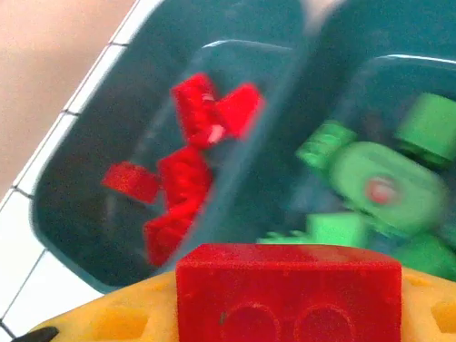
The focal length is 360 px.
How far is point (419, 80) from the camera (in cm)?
26.0
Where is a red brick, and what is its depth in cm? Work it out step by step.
Location: (287, 298)
Endpoints: (177, 307), (401, 307)
Span in pixels = 401 - 177 = 224 px
Physical span ≈ 4.1 cm
Distance = focal length * physical span / span in pixels = 360 * 4.1 / 224 = 6.6 cm
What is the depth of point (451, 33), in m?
0.237
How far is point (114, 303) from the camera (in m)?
0.071
